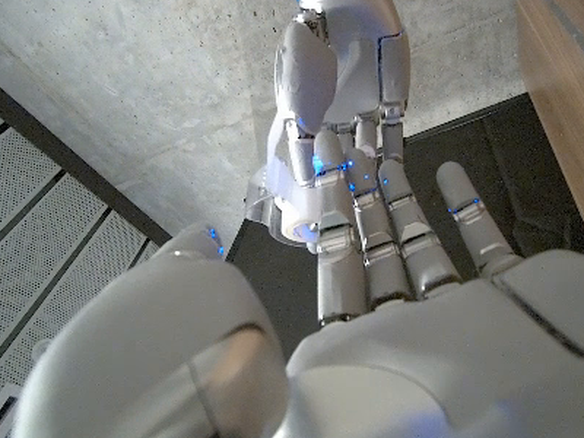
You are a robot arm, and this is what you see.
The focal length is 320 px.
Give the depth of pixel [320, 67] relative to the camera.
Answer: 219mm
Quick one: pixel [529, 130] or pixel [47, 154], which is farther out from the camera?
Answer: pixel [47, 154]
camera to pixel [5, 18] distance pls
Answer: 1076mm
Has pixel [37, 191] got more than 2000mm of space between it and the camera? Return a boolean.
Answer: false
